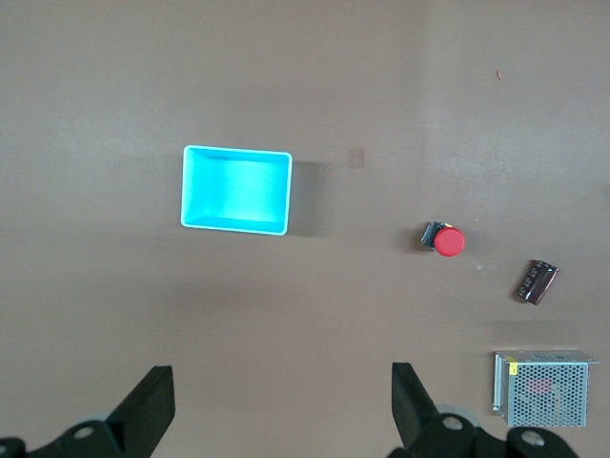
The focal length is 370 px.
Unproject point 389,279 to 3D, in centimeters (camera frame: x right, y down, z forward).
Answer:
(12.4, 7.0, 56.1)

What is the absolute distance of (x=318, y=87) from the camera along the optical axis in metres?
0.535

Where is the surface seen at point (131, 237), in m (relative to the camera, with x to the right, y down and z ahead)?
(-0.278, 0.006, 0.578)

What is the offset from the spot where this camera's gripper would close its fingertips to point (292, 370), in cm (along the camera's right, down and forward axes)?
(-1.5, 15.7, 42.3)

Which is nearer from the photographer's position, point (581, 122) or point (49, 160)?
point (581, 122)

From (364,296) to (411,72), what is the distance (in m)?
0.333

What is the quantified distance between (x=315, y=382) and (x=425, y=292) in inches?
8.79

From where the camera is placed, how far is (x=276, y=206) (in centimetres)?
55.9

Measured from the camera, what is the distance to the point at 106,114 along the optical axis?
55.8 centimetres

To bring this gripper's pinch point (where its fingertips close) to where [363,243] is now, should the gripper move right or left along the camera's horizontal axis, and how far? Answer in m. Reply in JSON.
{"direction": "right", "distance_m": 0.094}

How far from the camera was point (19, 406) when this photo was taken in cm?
62.4

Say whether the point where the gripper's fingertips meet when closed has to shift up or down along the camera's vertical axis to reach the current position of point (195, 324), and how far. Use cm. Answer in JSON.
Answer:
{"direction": "down", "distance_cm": 8.4}

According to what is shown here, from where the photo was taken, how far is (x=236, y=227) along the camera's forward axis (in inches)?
20.11

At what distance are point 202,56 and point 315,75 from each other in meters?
0.168

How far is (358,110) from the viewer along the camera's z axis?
53.5 centimetres

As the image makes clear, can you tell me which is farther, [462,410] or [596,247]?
[462,410]

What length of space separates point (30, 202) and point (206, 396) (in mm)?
418

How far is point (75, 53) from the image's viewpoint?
55.0cm

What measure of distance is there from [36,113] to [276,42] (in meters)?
0.385

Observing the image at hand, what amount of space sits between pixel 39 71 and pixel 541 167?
761mm

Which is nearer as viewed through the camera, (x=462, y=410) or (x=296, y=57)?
(x=296, y=57)

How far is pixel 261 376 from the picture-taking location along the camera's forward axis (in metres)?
0.591

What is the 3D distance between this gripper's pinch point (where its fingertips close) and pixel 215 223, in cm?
38.4

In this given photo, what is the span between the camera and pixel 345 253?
0.561 m

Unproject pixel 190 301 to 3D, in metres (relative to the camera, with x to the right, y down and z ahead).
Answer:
(-0.187, 0.107, 0.584)
